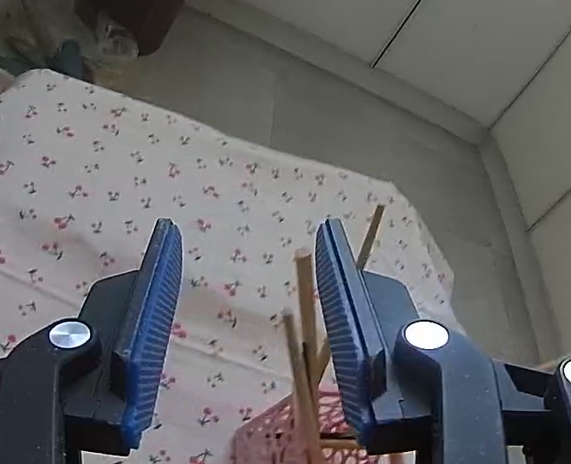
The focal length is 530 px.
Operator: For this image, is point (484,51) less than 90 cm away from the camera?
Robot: no
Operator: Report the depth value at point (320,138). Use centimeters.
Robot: 114.8
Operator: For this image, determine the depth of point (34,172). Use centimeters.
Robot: 42.7
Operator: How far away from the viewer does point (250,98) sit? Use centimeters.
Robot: 111.5
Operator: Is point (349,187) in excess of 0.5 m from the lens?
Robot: yes
